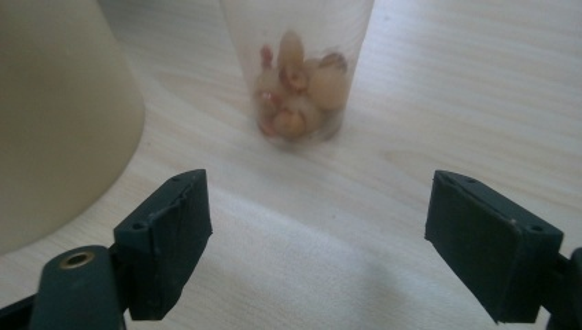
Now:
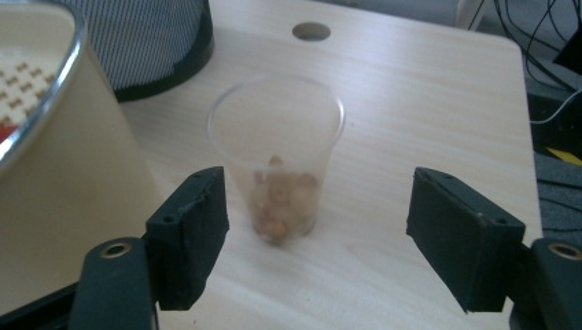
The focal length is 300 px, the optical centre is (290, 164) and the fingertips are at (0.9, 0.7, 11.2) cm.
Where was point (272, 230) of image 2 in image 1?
[284, 125]
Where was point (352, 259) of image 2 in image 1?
[391, 168]
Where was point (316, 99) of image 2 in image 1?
out of view
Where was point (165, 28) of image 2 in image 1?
out of view
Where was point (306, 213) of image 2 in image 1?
[332, 105]
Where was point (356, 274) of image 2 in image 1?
[397, 186]
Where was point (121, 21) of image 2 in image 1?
out of view
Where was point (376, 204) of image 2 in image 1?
[422, 106]
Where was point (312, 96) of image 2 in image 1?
out of view
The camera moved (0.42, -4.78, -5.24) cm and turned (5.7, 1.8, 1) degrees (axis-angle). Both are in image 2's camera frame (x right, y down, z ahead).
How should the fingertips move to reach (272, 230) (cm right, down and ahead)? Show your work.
Match in image 1: (284, 125)
Lens distortion: small
Corrected for the turn = (284, 125) rotated by (-5.7, -1.8, -1) degrees = (274, 155)
Disparity in y = 155 - 230 = -75 px
Pixels from centre = 155 - 164 = -9 px
Depth = (focal length * move down - pixels from centre * move ahead) / disparity = (300 * (-4.78) - (-9) * (-5.24)) / (-75) = (-1434 - 47.16) / (-75) = -1481.16 / (-75) = 19.7 cm
Right of the camera = (x - centre x) * depth / focal length = (272 - 290) * 19.7 / 300 = -1.2 cm
Down from the camera = (y - centre y) * depth / focal length = (230 - 164) * 19.7 / 300 = 4.3 cm
Offset = (right, down, depth) - fingertips = (-1.2, 4.3, 19.7) - (0.9, 0.7, 11.2) = (-2.1, 3.6, 8.5) cm
Between the fingers? no
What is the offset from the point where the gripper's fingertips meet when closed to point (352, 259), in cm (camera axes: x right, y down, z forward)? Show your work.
Match in image 1: (391, 168)
Lens distortion: small
Corrected for the turn = (391, 168) rotated by (-5.7, -1.8, -1) degrees = (381, 196)
Disparity in y = 196 - 259 = -63 px
Pixels from centre = 196 - 164 = 32 px
Depth = (focal length * move down - pixels from centre * move ahead) / disparity = (300 * (-4.78) - 32 * (-5.24)) / (-63) = (-1434 - (-167.68)) / (-63) = -1266.32 / (-63) = 20.1 cm
Right of the camera = (x - centre x) * depth / focal length = (352 - 290) * 20.1 / 300 = 4.2 cm
Down from the camera = (y - centre y) * depth / focal length = (259 - 164) * 20.1 / 300 = 6.4 cm
Offset = (right, down, depth) - fingertips = (4.2, 6.4, 20.1) - (0.9, 0.7, 11.2) = (3.3, 5.7, 8.9) cm
Between the fingers? no
